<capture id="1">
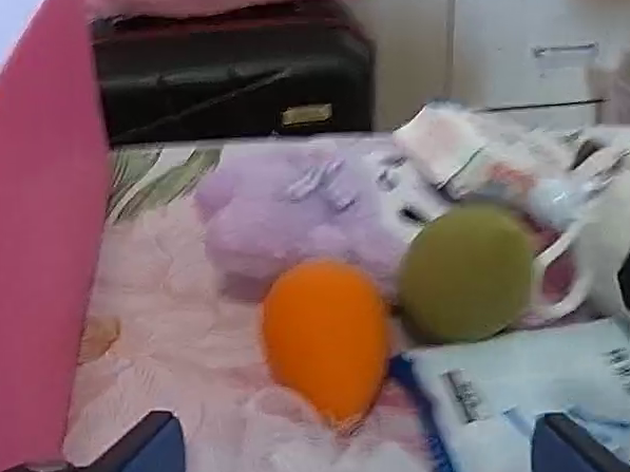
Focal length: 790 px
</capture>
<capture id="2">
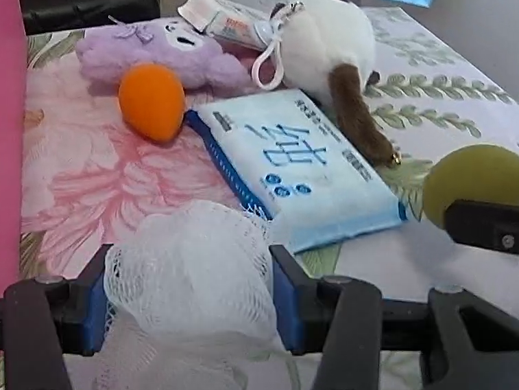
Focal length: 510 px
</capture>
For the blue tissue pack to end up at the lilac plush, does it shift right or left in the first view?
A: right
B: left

B: left

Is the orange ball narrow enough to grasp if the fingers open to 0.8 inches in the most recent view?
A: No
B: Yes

A: No

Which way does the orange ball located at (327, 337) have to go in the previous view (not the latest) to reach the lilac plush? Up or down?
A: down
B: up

B: up

